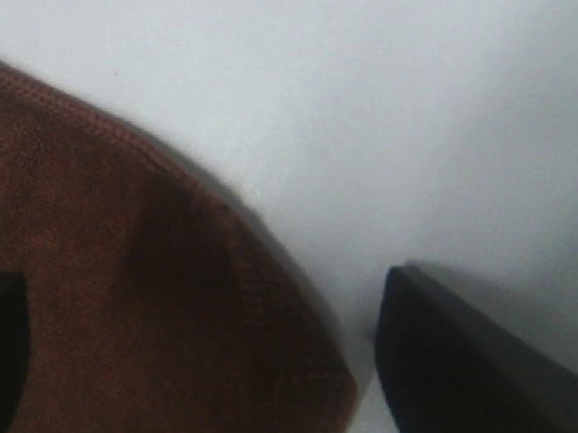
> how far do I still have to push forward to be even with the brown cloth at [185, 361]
1.2 cm in the pointing direction.
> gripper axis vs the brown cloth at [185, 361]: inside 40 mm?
yes
